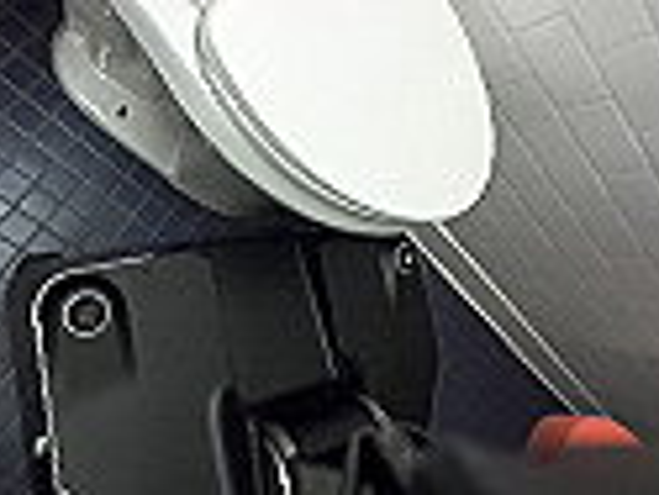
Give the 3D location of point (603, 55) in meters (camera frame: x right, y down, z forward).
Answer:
(0.369, -0.260, 0.678)

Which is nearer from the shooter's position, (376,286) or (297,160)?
(297,160)

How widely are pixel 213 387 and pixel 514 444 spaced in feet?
3.846

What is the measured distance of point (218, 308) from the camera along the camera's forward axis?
0.642 metres

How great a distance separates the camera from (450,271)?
132.6 centimetres

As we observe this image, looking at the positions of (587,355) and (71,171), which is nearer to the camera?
(71,171)

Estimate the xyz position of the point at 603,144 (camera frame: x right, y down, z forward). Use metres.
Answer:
(0.435, -0.164, 0.796)

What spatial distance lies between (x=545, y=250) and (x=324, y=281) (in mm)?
586

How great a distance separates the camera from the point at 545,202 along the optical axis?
964 mm

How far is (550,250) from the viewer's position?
1079mm

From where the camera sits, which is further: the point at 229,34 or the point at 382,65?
the point at 382,65

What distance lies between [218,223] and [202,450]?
0.491 metres

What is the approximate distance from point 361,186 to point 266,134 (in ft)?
0.424

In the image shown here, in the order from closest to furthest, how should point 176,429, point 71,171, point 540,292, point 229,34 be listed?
point 229,34, point 176,429, point 71,171, point 540,292

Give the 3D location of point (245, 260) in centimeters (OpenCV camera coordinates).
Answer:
(-13.3, 2.1, 73.3)

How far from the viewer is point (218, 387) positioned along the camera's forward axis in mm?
616

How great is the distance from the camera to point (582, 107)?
2.495ft

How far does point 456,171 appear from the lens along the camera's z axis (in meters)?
0.664

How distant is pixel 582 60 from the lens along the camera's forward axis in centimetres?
69.8

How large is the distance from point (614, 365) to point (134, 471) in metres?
1.308

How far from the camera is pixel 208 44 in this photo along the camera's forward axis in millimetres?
460

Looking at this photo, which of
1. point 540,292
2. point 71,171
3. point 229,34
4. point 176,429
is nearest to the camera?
point 229,34

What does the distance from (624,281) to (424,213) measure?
2.215 ft
